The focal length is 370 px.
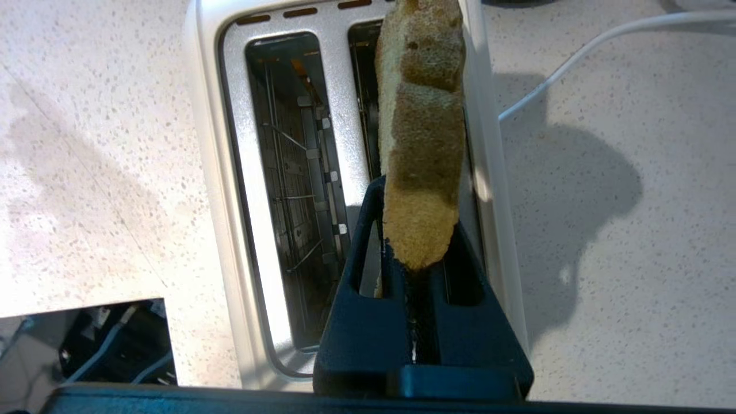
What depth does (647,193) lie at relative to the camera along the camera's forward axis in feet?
1.054

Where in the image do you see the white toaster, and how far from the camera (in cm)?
(230, 173), 14.9 cm

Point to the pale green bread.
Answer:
(422, 131)

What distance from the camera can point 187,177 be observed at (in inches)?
11.92

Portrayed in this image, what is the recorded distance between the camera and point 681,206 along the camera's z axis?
32.2 cm

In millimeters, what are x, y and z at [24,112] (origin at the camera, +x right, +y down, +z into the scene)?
(-273, -75, 294)

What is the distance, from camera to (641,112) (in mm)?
317

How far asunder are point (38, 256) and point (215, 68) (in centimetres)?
27.7

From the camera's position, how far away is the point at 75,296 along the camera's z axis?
306 millimetres

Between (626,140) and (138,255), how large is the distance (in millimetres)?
419

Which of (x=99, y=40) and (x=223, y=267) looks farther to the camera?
(x=99, y=40)

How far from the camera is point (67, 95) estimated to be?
295 millimetres

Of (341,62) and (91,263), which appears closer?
(341,62)

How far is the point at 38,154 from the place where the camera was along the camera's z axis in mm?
296

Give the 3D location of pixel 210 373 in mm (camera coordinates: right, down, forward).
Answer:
(-135, 139, 315)

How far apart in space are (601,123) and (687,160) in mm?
82

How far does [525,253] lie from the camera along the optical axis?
0.322 metres

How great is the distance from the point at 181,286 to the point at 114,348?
763 millimetres

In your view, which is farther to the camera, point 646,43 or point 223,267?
point 646,43
